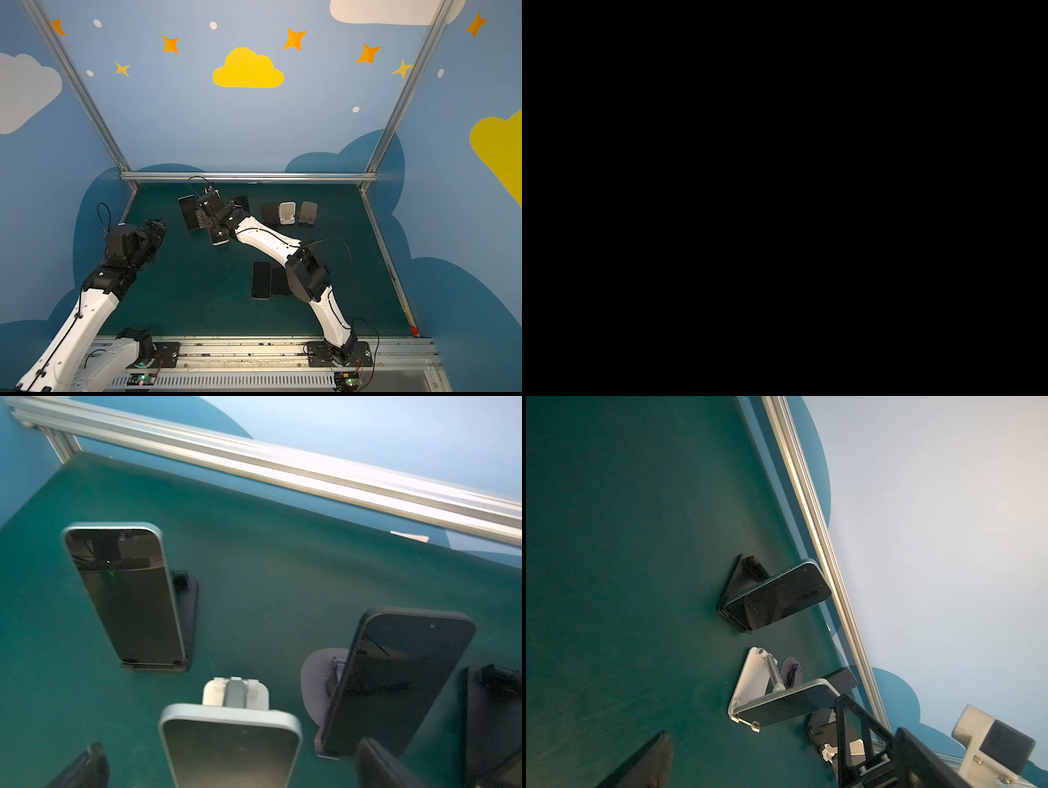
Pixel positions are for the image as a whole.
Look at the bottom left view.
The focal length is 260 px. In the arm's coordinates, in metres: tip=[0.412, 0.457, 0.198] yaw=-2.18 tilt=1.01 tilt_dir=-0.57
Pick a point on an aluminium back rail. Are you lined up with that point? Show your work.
Aluminium back rail: at (296, 467)
Where the gripper would land if lowered straight down: (230, 762)
Gap right in the image ~ 0.078 m
Gap up in the image ~ 0.281 m
Image right, in the arm's axes = (cos(yaw), sin(yaw)) = (cos(-2.18), sin(-2.18)) = (-0.572, -0.820)
Image up, in the arm's axes = (-sin(yaw), cos(yaw)) = (0.820, -0.572)
Move = gap right * image right + gap up * image up = 0.078 * (-0.572, -0.820) + 0.281 * (0.820, -0.572) = (0.186, -0.225) m
New position = tip + move = (0.412, 0.457) + (0.186, -0.225) = (0.598, 0.232) m
Length of the move = sqrt(0.186**2 + (-0.225)**2) = 0.292 m
Lined up (within 0.02 m)? 0.292 >= 0.02, so no
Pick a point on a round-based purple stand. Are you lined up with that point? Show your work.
Round-based purple stand: at (316, 686)
Where the gripper would land if lowered straight down: (230, 762)
Gap right in the image ~ 0.087 m
Gap up in the image ~ 0.069 m
Image right, in the arm's axes = (cos(yaw), sin(yaw)) = (cos(-2.18), sin(-2.18)) = (-0.572, -0.820)
Image up, in the arm's axes = (-sin(yaw), cos(yaw)) = (0.820, -0.572)
Move = gap right * image right + gap up * image up = 0.087 * (-0.572, -0.820) + 0.069 * (0.820, -0.572) = (0.007, -0.111) m
New position = tip + move = (0.412, 0.457) + (0.007, -0.111) = (0.419, 0.346) m
Length of the move = sqrt(0.007**2 + (-0.111)**2) = 0.111 m
Lined up (within 0.02 m)? 0.111 >= 0.02, so no
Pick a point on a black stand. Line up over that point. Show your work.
Black stand: at (189, 616)
Where the gripper would land if lowered straight down: (230, 762)
Gap right in the image ~ -0.051 m
Gap up in the image ~ 0.145 m
Image right, in the arm's axes = (cos(yaw), sin(yaw)) = (cos(-2.18), sin(-2.18)) = (-0.572, -0.820)
Image up, in the arm's axes = (-sin(yaw), cos(yaw)) = (0.820, -0.572)
Move = gap right * image right + gap up * image up = -0.051 * (-0.572, -0.820) + 0.145 * (0.820, -0.572) = (0.148, -0.041) m
New position = tip + move = (0.412, 0.457) + (0.148, -0.041) = (0.560, 0.416) m
Length of the move = sqrt(0.148**2 + (-0.041)**2) = 0.154 m
Lined up before moving (within 0.02 m)? 0.154 >= 0.02, so no
